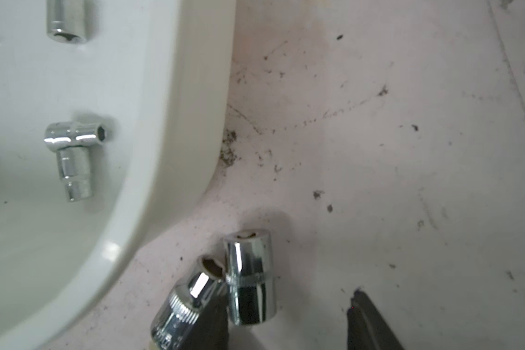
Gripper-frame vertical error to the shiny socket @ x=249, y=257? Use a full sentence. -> To line the gripper up with the shiny socket @ x=249, y=257 in its own frame, it must move 0.4 cm up.
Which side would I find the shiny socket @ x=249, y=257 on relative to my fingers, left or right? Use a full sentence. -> With the gripper as reference, the shiny socket @ x=249, y=257 sits to the left.
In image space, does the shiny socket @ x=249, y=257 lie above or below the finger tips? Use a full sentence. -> The shiny socket @ x=249, y=257 appears above the finger tips in the camera image.
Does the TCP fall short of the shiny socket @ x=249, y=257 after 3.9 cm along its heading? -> No
